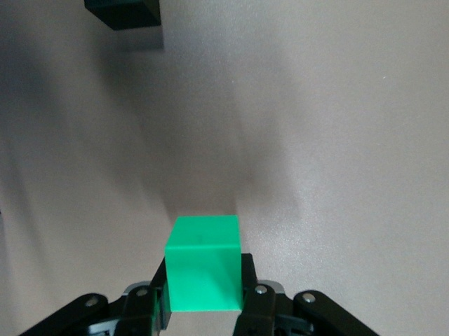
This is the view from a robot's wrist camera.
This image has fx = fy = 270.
How wide is the green cube at pixel (203, 250) where the fingers would close on it?
approx. 0.034 meters
Please estimate the real-world length of the green cube at pixel (203, 250), taking its longest visible dimension.
approx. 0.051 meters
Estimate, in the real 3D scene, the distance from the green cube at pixel (203, 250) to the black cube at pixel (122, 14).
approx. 0.151 meters
